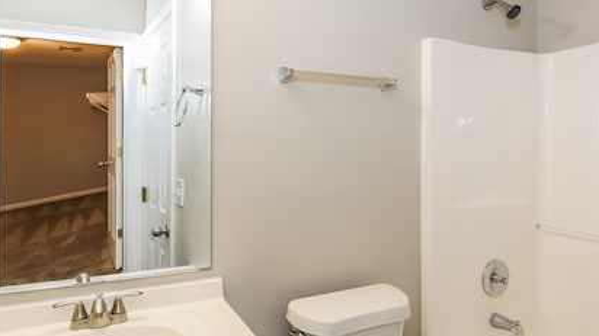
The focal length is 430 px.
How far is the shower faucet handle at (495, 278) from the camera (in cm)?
200.2
